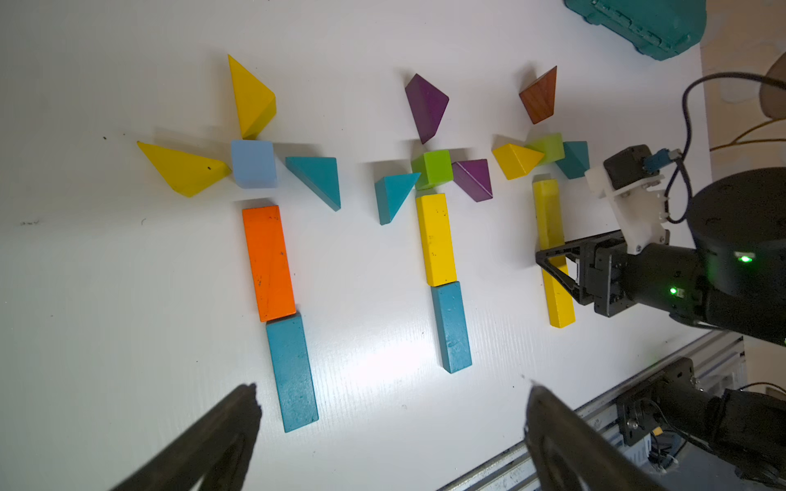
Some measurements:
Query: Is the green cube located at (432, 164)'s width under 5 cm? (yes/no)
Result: Yes.
